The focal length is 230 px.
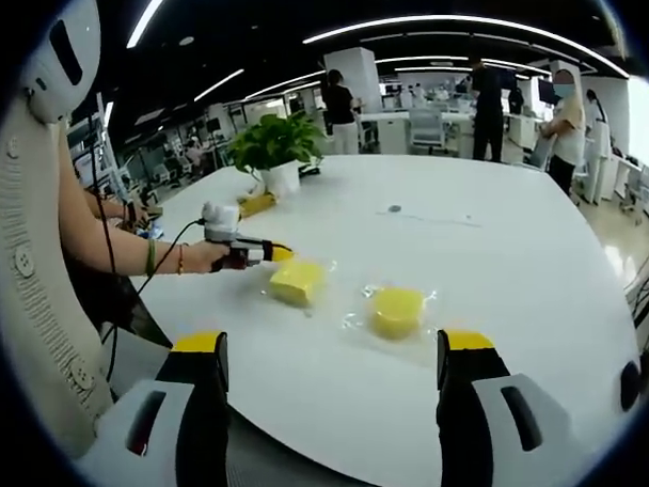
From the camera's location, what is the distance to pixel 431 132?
2588 millimetres

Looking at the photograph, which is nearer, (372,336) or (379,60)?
(372,336)

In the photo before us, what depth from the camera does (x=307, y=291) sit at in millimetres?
386

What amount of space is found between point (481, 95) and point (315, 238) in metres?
2.777

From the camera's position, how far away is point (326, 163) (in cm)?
114.2

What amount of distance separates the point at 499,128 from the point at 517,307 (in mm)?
2758

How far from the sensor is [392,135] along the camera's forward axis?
2.892m

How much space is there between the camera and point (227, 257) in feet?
1.383

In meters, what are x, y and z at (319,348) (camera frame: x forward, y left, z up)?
(0.323, 0.008, -0.164)

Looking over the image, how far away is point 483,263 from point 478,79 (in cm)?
275.6

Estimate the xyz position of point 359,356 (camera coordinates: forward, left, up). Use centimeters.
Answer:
(29.9, -5.0, -16.6)

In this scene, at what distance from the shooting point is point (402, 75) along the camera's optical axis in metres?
4.607

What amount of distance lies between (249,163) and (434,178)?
704 mm

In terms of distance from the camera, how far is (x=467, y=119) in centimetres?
222.4

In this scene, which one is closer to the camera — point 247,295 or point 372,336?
point 372,336

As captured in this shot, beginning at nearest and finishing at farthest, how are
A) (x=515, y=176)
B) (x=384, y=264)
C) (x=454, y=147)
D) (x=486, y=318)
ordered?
(x=486, y=318), (x=384, y=264), (x=515, y=176), (x=454, y=147)

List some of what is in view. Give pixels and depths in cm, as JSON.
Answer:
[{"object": "potted plant", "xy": [272, 145], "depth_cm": 67.3}, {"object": "round block", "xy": [396, 308], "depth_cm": 31.0}, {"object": "white table", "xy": [502, 261], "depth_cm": 36.4}, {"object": "white chair", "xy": [427, 128], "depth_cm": 259.5}, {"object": "square block", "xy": [296, 281], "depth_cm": 40.0}]

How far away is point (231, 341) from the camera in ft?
1.176
